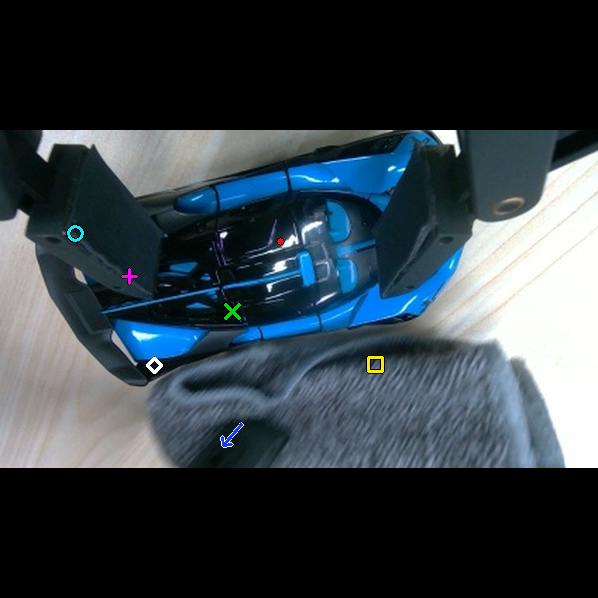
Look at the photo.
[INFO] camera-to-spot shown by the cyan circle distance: 6.0 cm
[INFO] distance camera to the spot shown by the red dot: 9.8 cm
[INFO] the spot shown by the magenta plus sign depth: 7.6 cm
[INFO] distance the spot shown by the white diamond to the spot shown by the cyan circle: 7.5 cm
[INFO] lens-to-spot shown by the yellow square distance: 11.2 cm
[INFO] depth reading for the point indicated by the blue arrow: 11.2 cm
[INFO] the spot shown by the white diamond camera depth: 12.2 cm
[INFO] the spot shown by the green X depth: 10.8 cm
